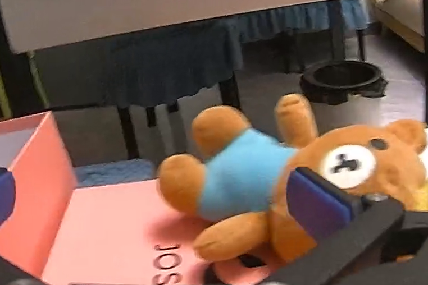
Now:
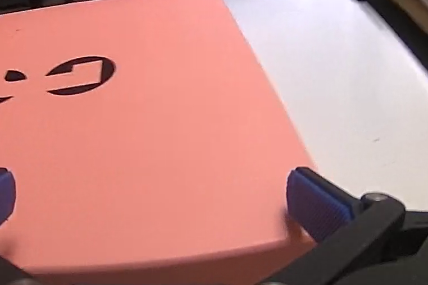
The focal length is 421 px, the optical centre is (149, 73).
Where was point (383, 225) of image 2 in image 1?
on the gripper
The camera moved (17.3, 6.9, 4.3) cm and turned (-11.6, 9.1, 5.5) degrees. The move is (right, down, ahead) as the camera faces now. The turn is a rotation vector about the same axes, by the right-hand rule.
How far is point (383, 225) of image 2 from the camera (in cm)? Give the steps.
In image 1: it moves with the camera, so can't triangulate
Depth ≈ 7.1 cm
